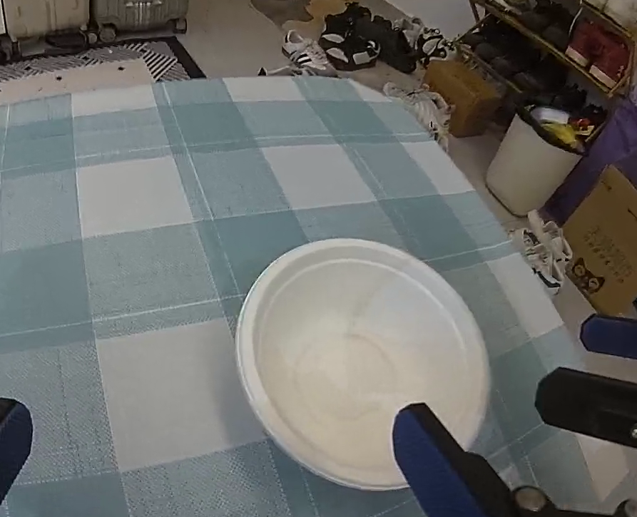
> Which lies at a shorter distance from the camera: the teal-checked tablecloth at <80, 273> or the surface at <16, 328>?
surface at <16, 328>
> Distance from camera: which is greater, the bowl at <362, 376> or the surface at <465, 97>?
surface at <465, 97>
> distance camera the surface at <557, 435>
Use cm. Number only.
31.7
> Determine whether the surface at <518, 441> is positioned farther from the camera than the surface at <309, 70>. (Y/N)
N.
